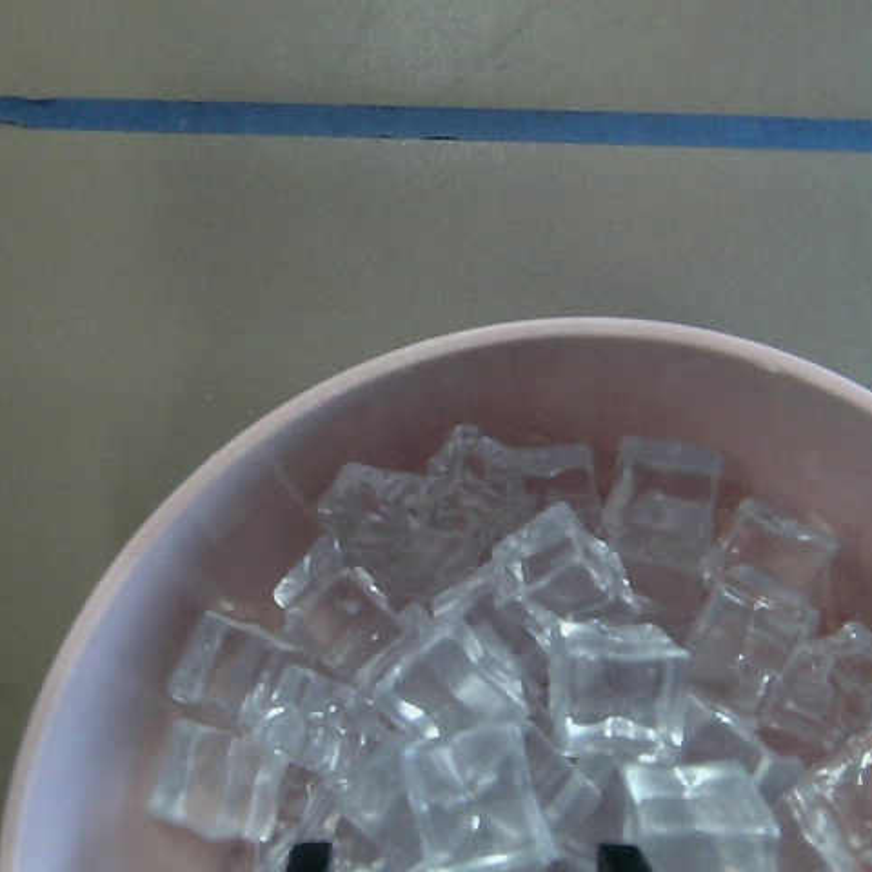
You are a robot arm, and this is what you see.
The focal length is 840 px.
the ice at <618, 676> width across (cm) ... 2.7
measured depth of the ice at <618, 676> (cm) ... 17.5
